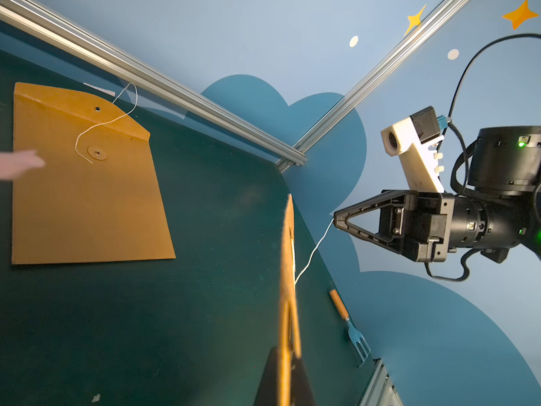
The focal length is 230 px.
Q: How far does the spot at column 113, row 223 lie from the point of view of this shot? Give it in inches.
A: 12.7 inches
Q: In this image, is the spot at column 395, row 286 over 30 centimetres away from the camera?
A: yes
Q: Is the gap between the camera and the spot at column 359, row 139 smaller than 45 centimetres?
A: no
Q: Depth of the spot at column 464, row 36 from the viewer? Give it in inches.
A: 23.4 inches
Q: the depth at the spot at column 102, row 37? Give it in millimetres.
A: 412 millimetres
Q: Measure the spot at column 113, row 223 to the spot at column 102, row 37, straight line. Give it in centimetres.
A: 30.0 centimetres
